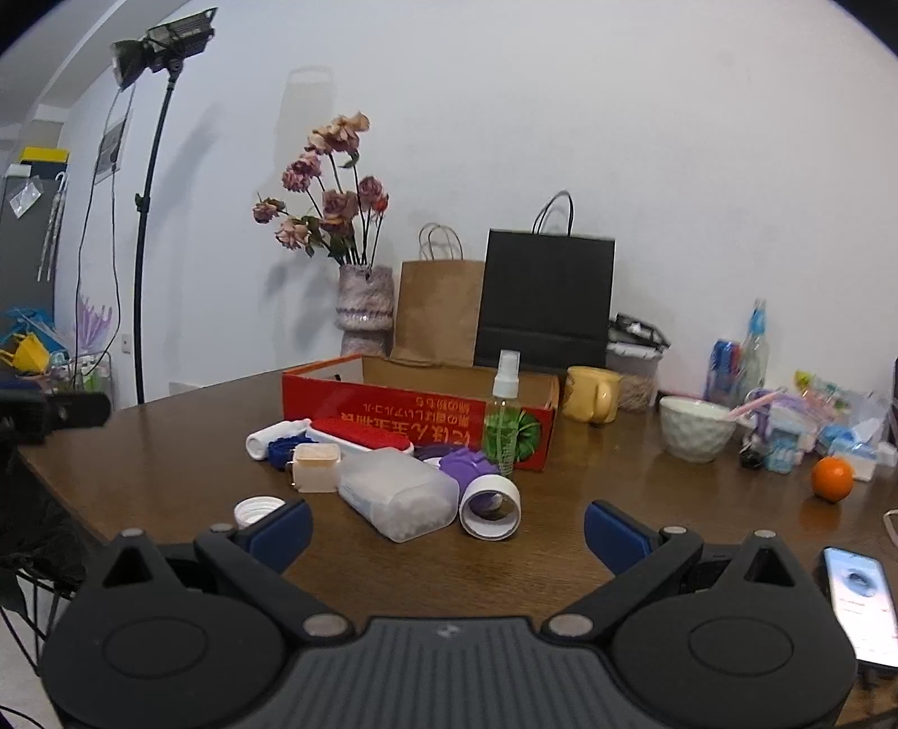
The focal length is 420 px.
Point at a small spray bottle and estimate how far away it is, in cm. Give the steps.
Position in the image: (503, 414)
Edges: (486, 410), (520, 415)
Span in pixels = sqrt((520 - 486)^2 + (415 - 410)^2) = 34 px
Physical span ≈ 3.2 cm
Depth = focal length * physical span / span in pixels = 420 * 3.2 / 34 = 39.5 cm
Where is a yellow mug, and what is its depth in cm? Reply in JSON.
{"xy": [590, 391], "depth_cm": 64.0}
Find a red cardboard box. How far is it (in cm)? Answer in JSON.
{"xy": [438, 403], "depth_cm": 45.3}
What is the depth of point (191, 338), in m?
1.254
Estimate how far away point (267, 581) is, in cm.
6.6
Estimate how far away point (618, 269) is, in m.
0.811
